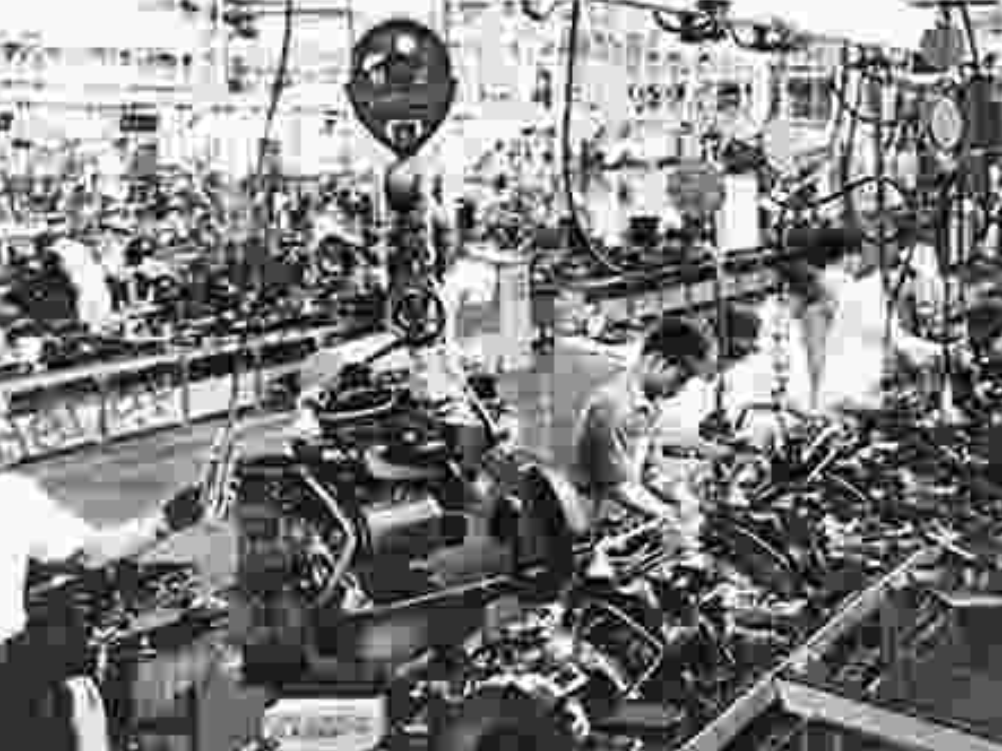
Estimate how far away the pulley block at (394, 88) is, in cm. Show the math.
Opposite edges: (400, 17), (400, 159)
Actual size ≈ 35.5 cm
Apparent size = 159 − 17 = 142 px
Focal length ≈ 1800 px
Depth = focal length × actual size ÷ apparent size = 1800 × 35.5 ÷ 142 = 450.0 cm
